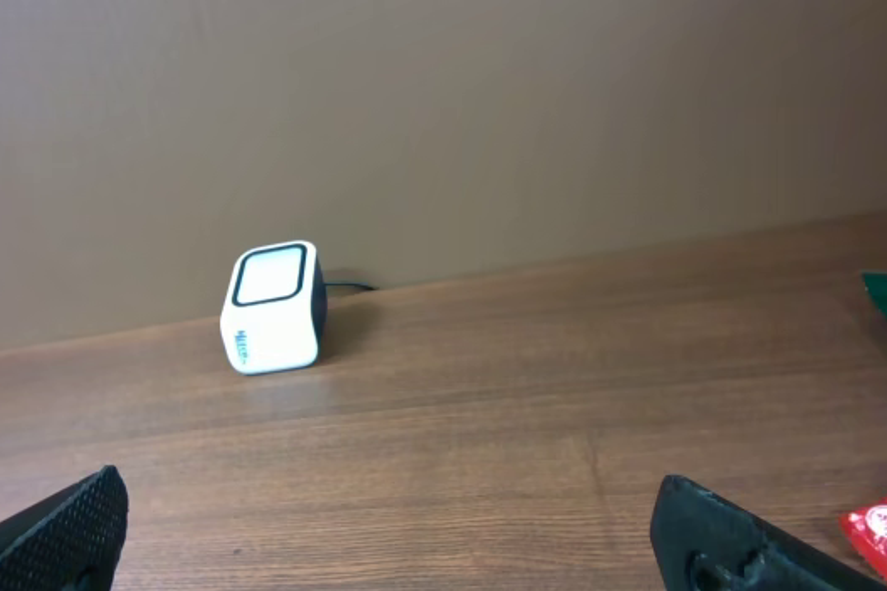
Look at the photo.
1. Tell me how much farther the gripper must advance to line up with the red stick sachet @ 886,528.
11.7cm in the pointing direction.
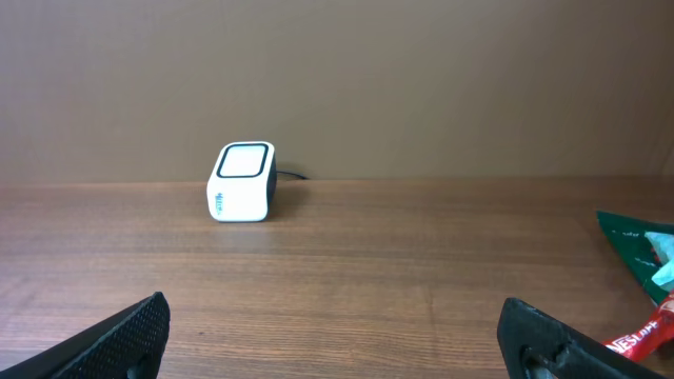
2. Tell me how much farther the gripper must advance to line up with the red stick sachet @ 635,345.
12.6cm in the pointing direction.
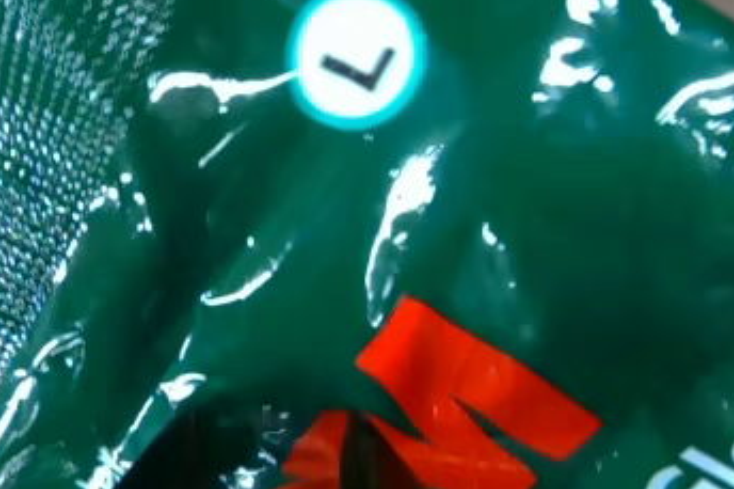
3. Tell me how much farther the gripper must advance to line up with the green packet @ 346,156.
1.3cm in the pointing direction.
